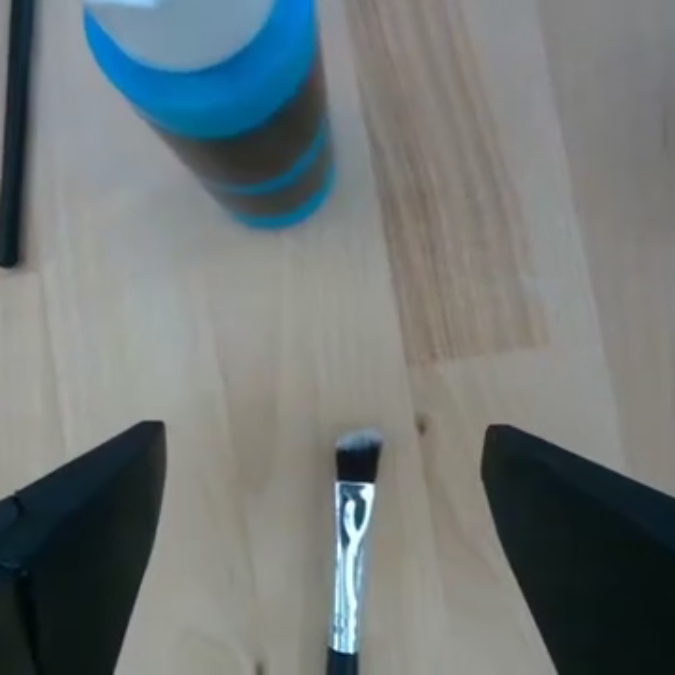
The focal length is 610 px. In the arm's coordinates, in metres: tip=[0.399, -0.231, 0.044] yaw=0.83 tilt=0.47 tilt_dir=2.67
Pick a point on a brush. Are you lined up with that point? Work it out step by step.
Brush: pixel (359, 447)
Where the gripper would land: (332, 437)
Gap right in the image ≈ 0.007 m
Gap up in the image ≈ -0.002 m
Image right, in the arm's axes = (cos(yaw), sin(yaw)) = (cos(0.83), sin(0.83)) = (0.675, 0.738)
Image up, in the arm's axes = (-sin(yaw), cos(yaw)) = (-0.738, 0.675)
Move = gap right × image right + gap up × image up = 0.007 × (0.675, 0.738) + (-0.002) × (-0.738, 0.675) = (0.006, 0.004) m
New position = tip + move = (0.399, -0.231) + (0.006, 0.004) = (0.405, -0.227) m
Distance to move = √(0.006² + 0.004²) = 0.007 m
Lined up (within 0.02 m)? 0.007 < 0.02, so yes
